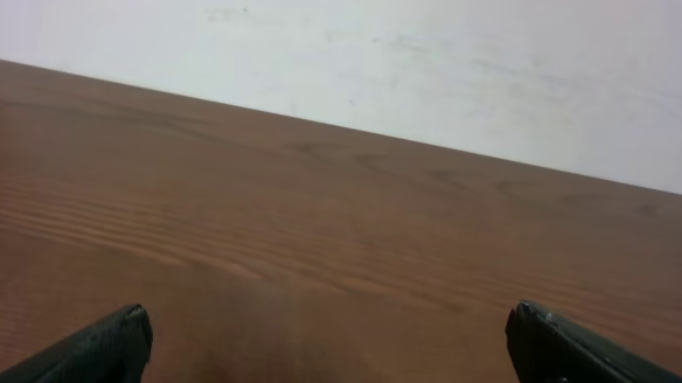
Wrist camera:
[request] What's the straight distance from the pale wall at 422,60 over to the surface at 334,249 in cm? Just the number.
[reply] 33
